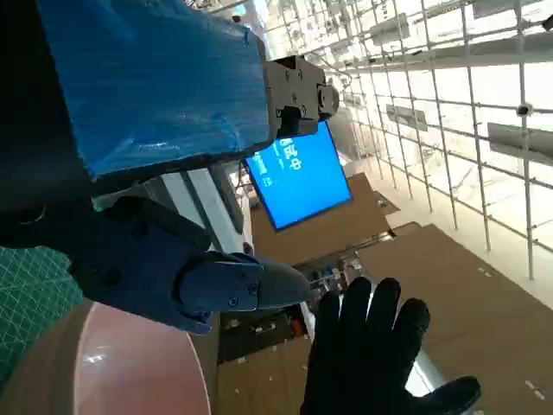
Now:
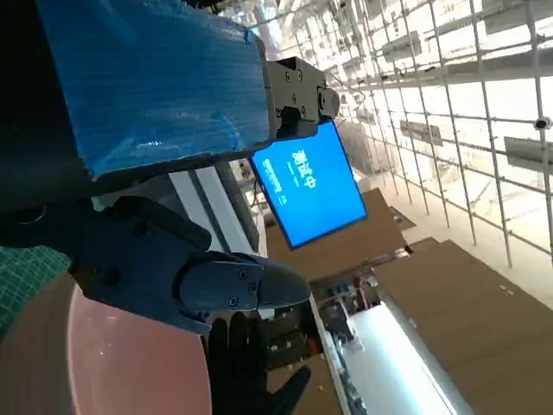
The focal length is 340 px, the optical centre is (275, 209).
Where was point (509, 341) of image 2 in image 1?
[485, 321]
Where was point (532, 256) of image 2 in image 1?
[510, 240]
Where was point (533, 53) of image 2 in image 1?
[518, 38]
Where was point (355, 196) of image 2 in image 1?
[341, 181]
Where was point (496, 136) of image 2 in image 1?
[480, 122]
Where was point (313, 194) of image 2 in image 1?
[299, 177]
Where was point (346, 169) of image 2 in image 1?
[332, 154]
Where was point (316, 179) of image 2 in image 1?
[302, 161]
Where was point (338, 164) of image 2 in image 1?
[324, 148]
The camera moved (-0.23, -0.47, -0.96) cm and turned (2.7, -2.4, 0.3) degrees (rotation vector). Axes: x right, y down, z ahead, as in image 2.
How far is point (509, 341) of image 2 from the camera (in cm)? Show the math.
Match in image 1: (485, 321)
Lens distortion: small
Without the rotation = (485, 321) rotated by (-2.7, 2.4, -0.3) degrees = (510, 341)
Shift in x = 510 - 509 = 1 px, too small to triangulate
Depth by eye ≈ 230.1 cm
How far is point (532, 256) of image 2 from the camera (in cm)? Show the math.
Match in image 1: (510, 240)
Lens distortion: small
Without the rotation = (510, 240) rotated by (-2.7, 2.4, -0.3) degrees = (533, 256)
Shift in x = 533 - 532 = 1 px, too small to triangulate
Depth by eye ≈ 305.9 cm
